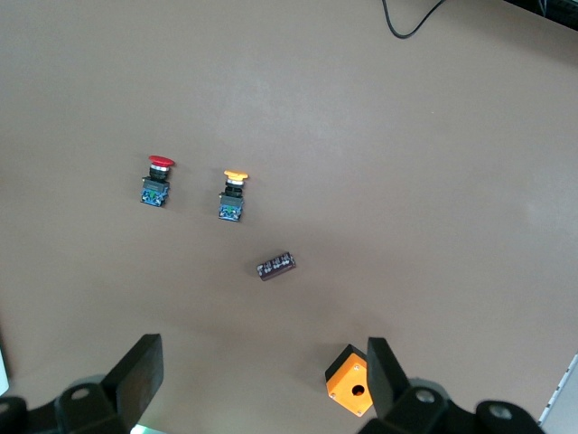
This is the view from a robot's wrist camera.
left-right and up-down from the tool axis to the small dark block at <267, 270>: 0.025m to the left and 0.078m down.
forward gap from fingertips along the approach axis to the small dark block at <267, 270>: 0.424m.
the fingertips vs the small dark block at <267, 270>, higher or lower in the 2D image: Lower.
